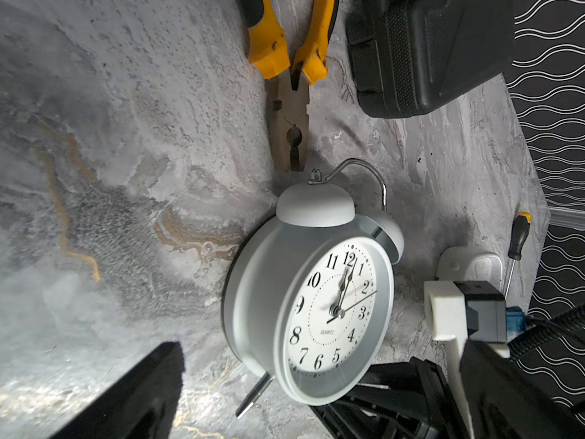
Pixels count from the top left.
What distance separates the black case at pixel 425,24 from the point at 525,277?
69.9 cm
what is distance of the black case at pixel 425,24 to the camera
17.4 cm
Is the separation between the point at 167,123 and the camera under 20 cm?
Yes
